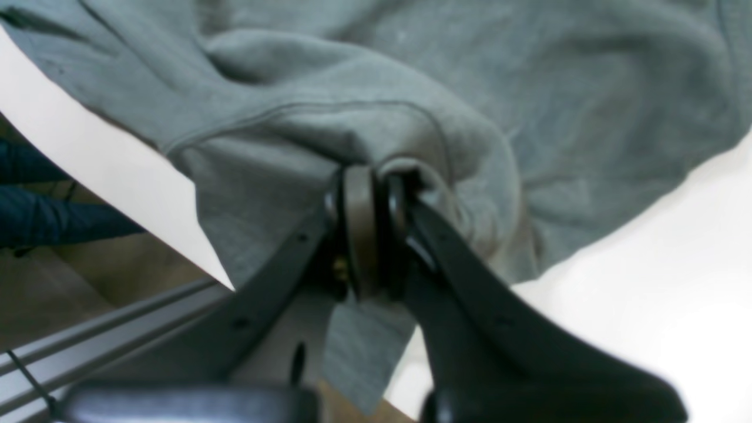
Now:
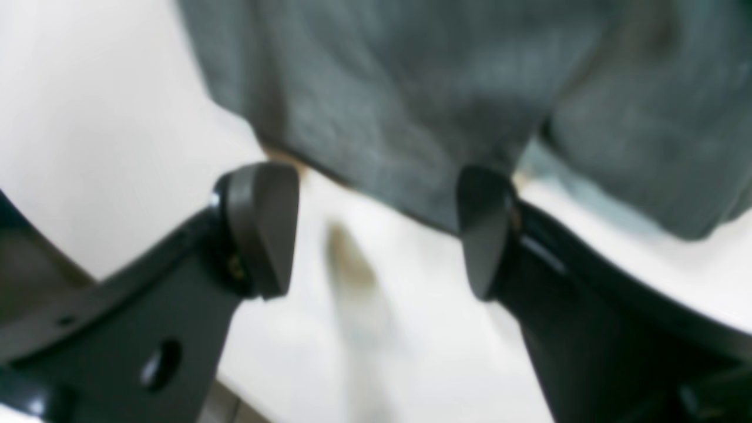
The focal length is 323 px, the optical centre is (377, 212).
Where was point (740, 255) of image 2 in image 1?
[750, 173]
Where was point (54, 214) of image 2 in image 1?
[138, 194]
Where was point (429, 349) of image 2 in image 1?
hidden
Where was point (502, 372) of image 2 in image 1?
[543, 299]
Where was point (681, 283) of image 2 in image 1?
[700, 202]
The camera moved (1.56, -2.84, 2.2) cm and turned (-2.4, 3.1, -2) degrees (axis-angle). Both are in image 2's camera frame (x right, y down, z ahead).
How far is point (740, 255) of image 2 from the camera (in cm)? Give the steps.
In image 1: (750, 173)
Lens distortion: too large to triangulate
Depth ≈ 10.1 cm
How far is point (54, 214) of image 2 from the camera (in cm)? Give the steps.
In image 1: (138, 194)
Lens distortion: small
With the camera's turn undone = (138, 194) rotated by (2.4, -3.1, 2) degrees = (110, 170)
Parallax in x = 110 − 54 = 56 px
Pixels from centre = 110 − 377 = -267 px
Depth = (focal length × move right − pixels from centre × move ahead) / parallax = (323 × 1.56 − (-267) × 2.2) / 56 = (503.88 − (-587.4)) / 56 = 1091.28 / 56 = 19.5 cm
